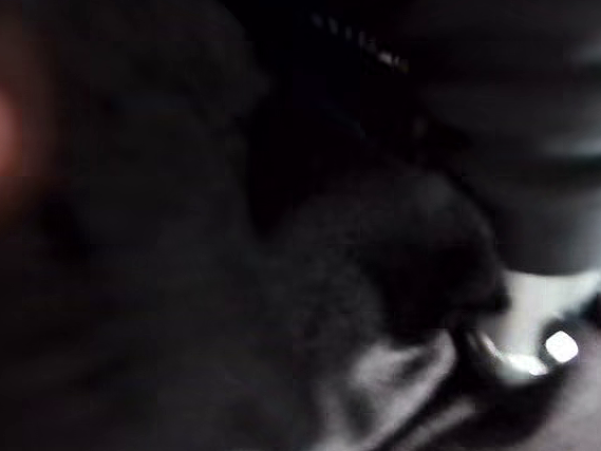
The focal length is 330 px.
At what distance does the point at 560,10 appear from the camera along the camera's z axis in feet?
0.247

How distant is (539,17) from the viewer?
78mm

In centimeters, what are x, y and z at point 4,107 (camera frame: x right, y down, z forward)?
(-8.0, -3.2, 9.2)

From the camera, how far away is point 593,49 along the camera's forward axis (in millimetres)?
78

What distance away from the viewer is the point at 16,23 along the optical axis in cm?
9.2

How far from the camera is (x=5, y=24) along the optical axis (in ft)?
0.298

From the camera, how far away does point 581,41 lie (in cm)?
7.8

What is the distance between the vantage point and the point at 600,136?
0.088 metres

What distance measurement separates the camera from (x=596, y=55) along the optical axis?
0.259 ft

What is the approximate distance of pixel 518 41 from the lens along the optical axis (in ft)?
0.277
